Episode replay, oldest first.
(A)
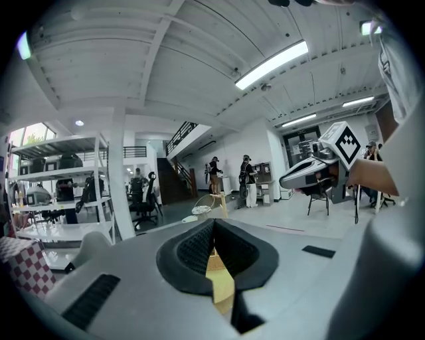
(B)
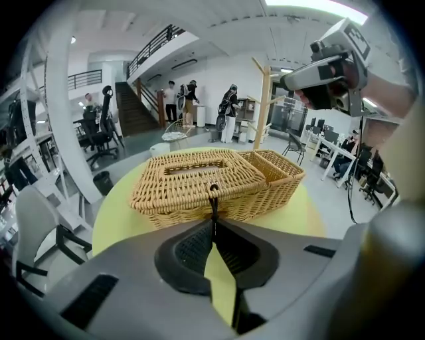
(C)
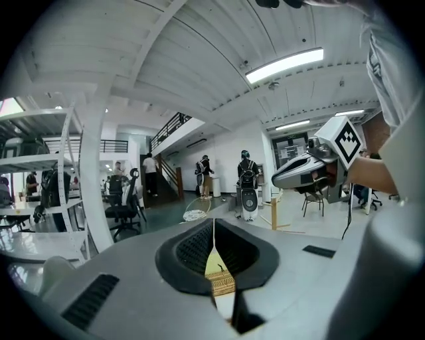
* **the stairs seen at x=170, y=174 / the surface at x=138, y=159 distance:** 169 cm
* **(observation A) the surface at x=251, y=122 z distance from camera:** 323 cm
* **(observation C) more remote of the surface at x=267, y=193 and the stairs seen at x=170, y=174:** The stairs seen at x=170, y=174
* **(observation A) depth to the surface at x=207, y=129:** 311 cm
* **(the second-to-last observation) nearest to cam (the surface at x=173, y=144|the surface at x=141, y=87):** The surface at x=173, y=144
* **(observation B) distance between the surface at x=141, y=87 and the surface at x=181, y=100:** 274 cm
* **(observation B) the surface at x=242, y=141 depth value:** 286 cm
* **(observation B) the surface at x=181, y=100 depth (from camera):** 254 cm
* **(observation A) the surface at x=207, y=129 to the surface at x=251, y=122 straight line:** 158 cm
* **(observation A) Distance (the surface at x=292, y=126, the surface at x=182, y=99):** 432 cm
